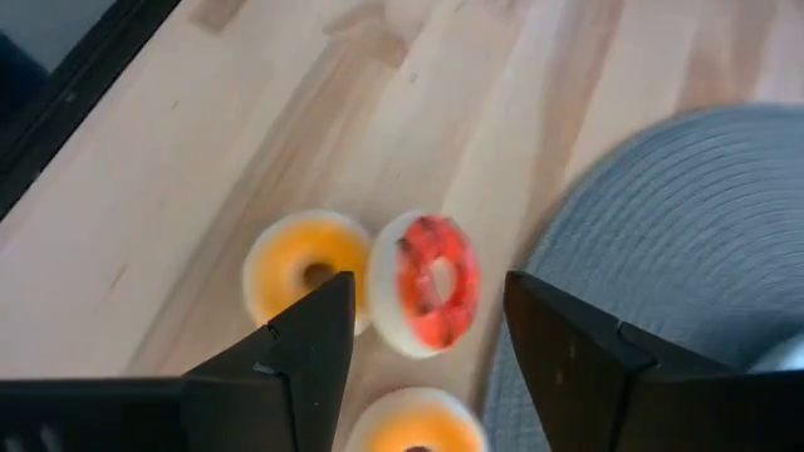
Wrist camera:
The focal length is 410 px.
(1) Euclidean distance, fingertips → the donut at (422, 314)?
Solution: About 0.018 metres.
